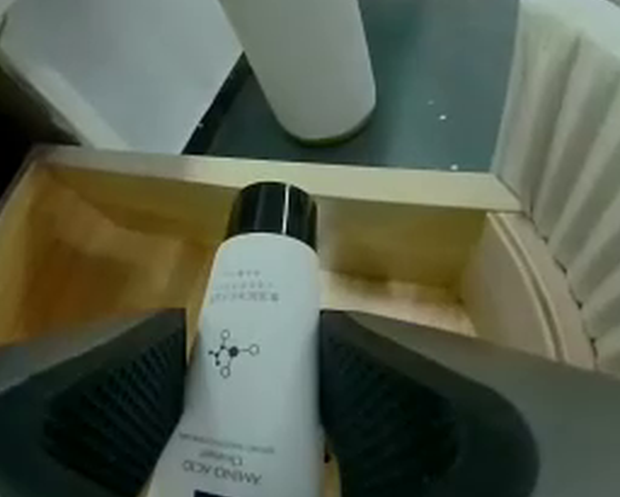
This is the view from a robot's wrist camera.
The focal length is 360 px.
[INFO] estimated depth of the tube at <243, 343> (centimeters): 10.4
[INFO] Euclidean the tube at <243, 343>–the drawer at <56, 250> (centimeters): 22.1
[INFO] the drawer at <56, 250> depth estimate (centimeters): 24.4
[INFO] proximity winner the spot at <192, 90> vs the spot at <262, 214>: spot at <262, 214>
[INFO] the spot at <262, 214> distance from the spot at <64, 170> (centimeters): 17.4
